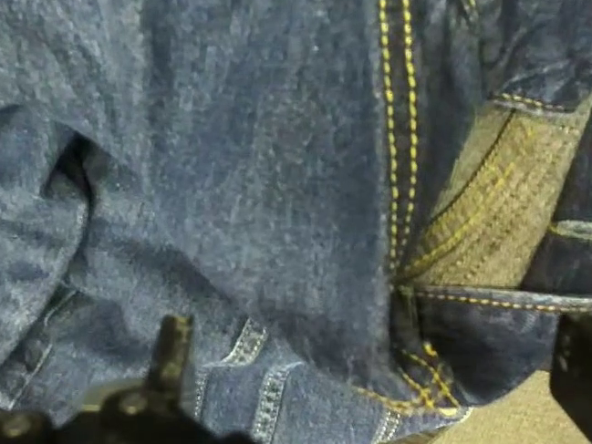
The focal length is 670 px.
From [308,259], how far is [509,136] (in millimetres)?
69

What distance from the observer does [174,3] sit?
6.77 inches

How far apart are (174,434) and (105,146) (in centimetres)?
13.7

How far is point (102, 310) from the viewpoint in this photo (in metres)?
0.354

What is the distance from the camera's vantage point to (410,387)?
7.34 inches

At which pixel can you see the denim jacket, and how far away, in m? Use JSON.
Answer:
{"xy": [257, 140], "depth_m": 0.178}

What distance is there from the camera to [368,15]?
0.162 metres

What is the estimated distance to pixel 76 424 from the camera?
11.5 centimetres

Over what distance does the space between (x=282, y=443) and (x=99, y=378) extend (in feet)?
0.353

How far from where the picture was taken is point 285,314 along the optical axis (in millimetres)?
191

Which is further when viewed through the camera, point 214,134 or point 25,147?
point 25,147

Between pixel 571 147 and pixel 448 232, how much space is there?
0.046m

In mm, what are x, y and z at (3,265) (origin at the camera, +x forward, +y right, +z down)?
(328, -149, 22)

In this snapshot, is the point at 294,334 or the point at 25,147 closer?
the point at 294,334

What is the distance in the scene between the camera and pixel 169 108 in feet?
0.625

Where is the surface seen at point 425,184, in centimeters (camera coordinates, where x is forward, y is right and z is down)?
(17.8, 3.3, -1.0)

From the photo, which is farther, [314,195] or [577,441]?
[577,441]

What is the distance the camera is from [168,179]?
201mm
